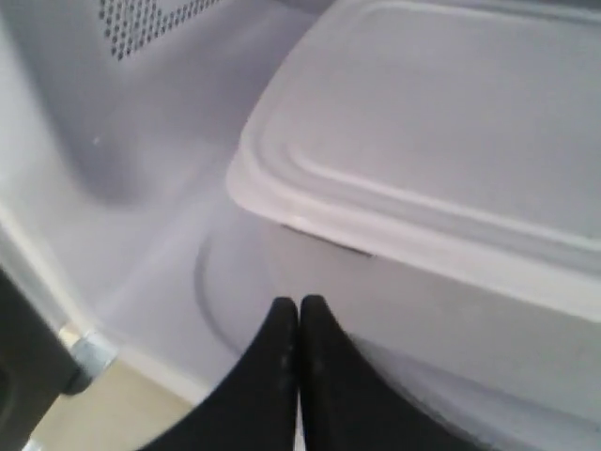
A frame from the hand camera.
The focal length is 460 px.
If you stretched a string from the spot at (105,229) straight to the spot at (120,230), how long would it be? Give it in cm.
0.7 cm
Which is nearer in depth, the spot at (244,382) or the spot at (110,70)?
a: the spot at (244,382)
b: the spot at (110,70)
a
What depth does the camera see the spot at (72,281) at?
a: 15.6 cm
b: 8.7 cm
a
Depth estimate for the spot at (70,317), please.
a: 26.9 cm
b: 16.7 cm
b
